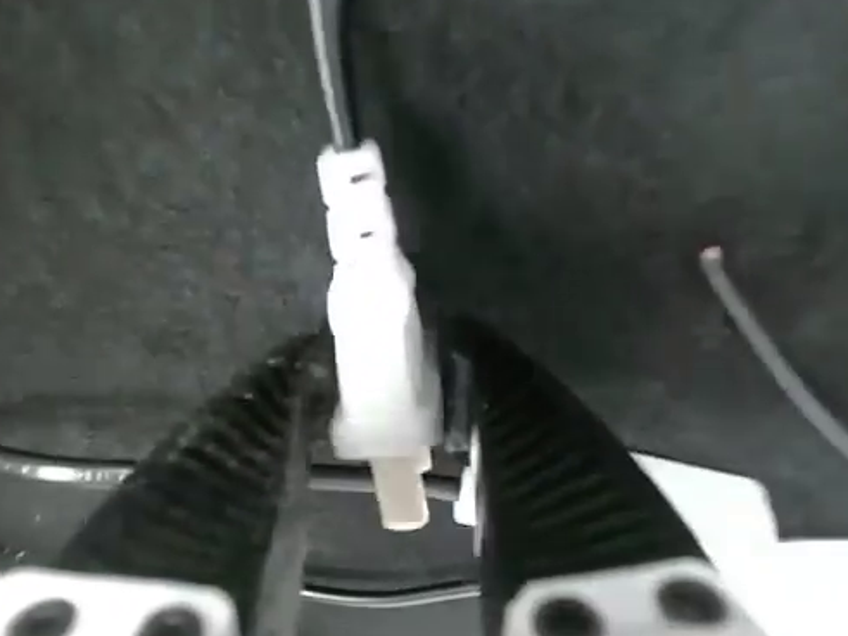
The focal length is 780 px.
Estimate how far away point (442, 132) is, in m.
0.107
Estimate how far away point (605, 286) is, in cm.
12.2
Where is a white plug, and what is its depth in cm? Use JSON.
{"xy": [387, 412], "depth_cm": 11.5}
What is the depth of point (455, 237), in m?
0.119
